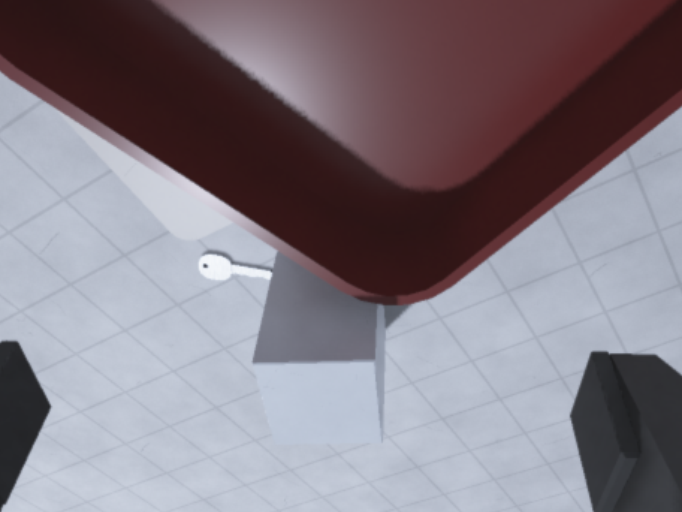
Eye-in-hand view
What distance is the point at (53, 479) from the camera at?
61.0 centimetres
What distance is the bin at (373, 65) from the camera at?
33.9 centimetres
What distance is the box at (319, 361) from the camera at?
34.8 centimetres
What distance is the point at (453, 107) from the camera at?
35.0 centimetres
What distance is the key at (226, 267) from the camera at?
43.2 centimetres
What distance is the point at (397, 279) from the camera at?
37.0 centimetres
